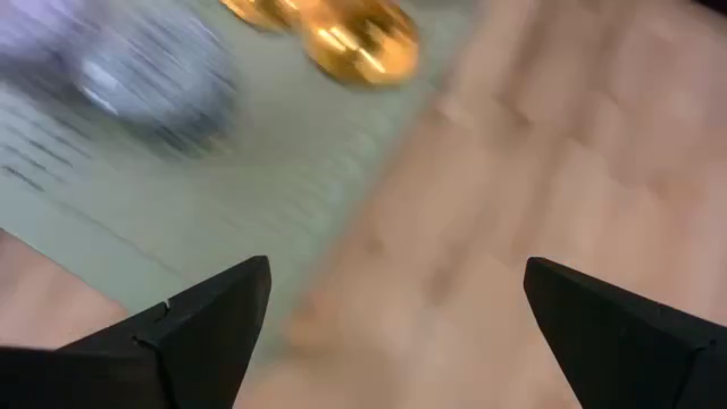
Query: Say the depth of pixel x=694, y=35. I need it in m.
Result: approx. 0.437 m
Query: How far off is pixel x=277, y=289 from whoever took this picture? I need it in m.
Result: approx. 0.300 m
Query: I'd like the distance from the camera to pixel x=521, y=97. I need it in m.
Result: approx. 0.387 m
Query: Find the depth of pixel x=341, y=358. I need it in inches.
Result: approx. 11.3 in
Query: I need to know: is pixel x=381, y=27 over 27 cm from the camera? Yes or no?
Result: no
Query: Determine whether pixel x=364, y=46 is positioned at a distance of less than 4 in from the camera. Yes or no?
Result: no
